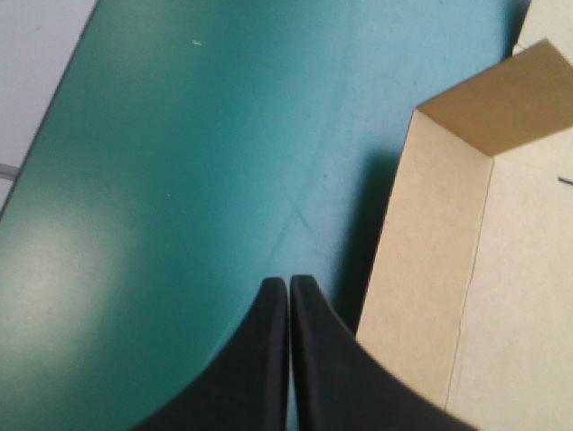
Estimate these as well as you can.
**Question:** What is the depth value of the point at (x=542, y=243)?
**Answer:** 0.369 m

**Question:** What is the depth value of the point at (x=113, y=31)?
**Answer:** 0.311 m

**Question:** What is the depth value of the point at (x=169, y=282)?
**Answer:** 0.299 m

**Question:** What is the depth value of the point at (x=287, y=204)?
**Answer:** 0.337 m

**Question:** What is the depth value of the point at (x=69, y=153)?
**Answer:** 0.294 m

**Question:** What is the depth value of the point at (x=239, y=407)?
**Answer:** 0.065 m

